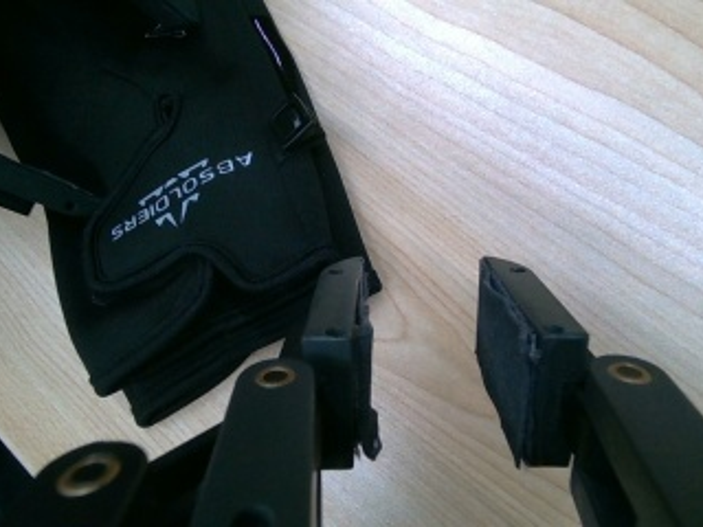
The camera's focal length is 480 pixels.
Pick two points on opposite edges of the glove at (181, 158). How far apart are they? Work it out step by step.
Actual size ≈ 8.8 cm
Endpoints: (48, 211), (311, 107)
Size in pixels = √((311 - 48)² + (211 - 107)²) = 283 px
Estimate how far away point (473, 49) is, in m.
0.162
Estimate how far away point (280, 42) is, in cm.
17.1
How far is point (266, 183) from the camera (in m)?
0.149
